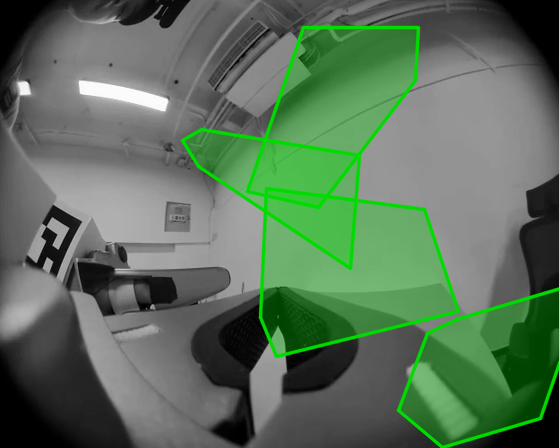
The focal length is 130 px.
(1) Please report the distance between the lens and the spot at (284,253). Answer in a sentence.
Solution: The estimated depth of the spot at (284,253) from the camera is 1.28 metres.
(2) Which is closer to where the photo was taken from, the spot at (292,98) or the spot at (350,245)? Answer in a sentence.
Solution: Of the spot at (292,98) and the spot at (350,245), nearest the camera position is the spot at (350,245).
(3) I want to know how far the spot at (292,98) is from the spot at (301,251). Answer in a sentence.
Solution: The estimated distance from the spot at (301,251) to the spot at (292,98) is 1.79 metres.
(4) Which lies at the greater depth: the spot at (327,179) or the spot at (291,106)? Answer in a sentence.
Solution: Of the pair the spot at (327,179) and the spot at (291,106), the one farther out is the spot at (291,106).
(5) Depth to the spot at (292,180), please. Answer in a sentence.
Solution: The camera is separated from the spot at (292,180) by 1.25 metres.
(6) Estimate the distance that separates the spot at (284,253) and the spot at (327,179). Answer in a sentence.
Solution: A straight line from the spot at (284,253) to the spot at (327,179) would be 0.77 metres long.
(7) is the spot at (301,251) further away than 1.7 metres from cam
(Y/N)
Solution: N.
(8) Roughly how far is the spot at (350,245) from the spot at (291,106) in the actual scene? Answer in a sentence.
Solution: In the real scene, the spot at (350,245) and the spot at (291,106) are separated by 1.62 metres, point to point.
